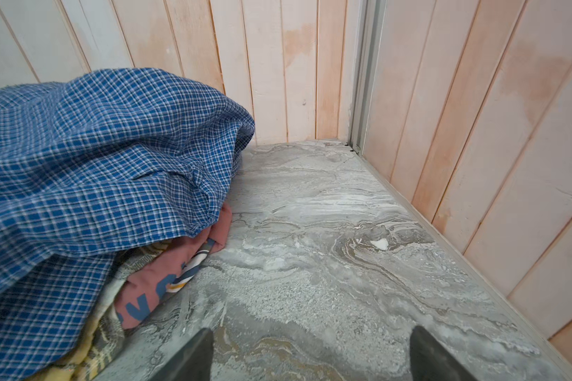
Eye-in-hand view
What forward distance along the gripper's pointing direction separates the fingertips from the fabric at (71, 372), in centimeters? about 3.9 centimeters
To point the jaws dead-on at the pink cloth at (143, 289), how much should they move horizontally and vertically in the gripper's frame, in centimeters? left: 13.4 centimeters, down: 5.5 centimeters
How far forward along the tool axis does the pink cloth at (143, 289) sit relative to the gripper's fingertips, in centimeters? about 8.1 centimeters
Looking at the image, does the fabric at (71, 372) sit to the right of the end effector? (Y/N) N
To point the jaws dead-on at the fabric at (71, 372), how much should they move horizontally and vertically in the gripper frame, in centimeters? left: 16.9 centimeters, down: 8.7 centimeters
